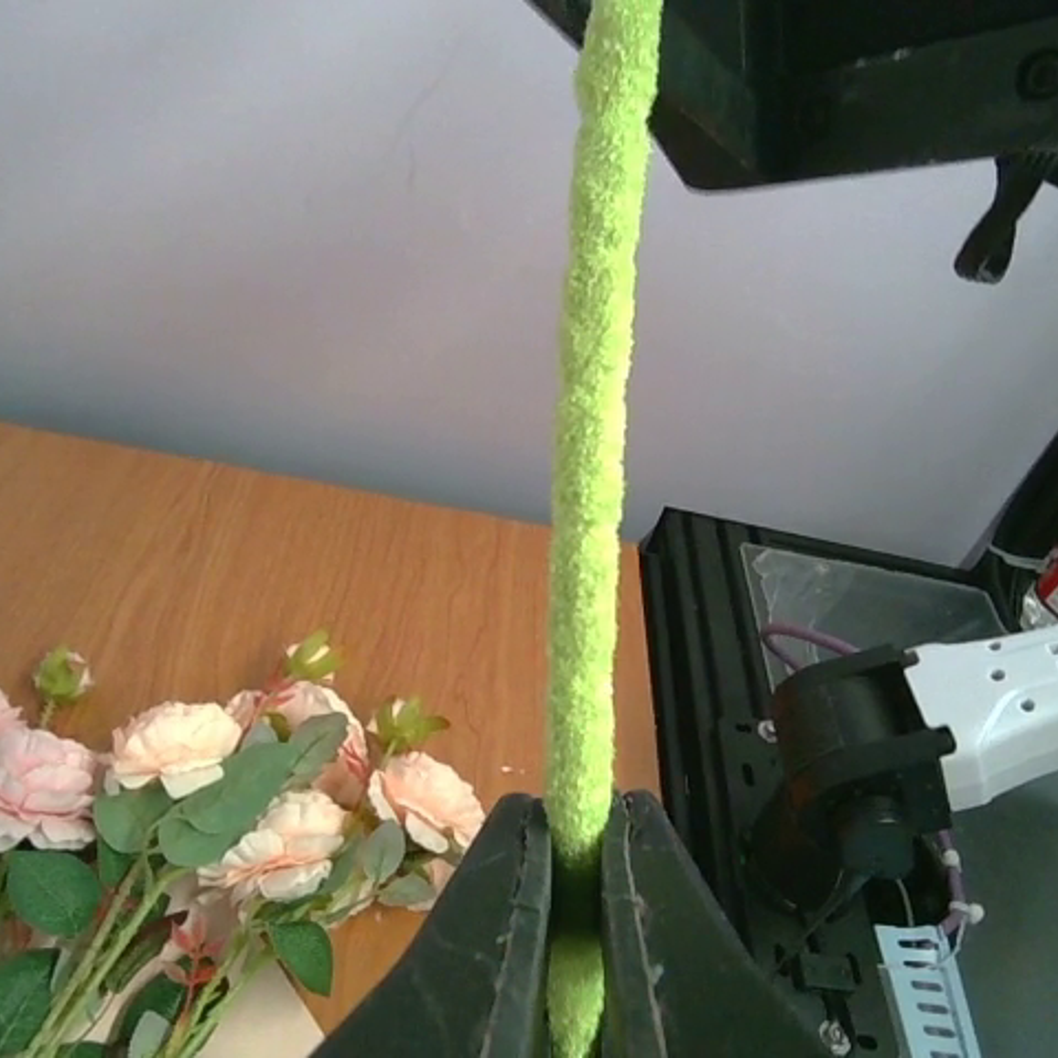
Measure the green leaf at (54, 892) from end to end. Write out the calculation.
True size ≈ 3.3 cm
Edge pixels: (54, 851), (54, 935)
Apparent size = 935 - 851 = 84 px
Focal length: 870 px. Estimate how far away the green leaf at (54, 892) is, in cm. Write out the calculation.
Depth = focal length · true size / apparent size = 870 · 3.3 / 84 = 34.2 cm
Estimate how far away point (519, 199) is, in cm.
55.5
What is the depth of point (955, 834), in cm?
53.2
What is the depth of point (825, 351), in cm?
62.4
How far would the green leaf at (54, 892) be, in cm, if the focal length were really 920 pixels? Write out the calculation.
Depth = focal length · true size / apparent size = 920 · 3.3 / 84 = 36.1 cm
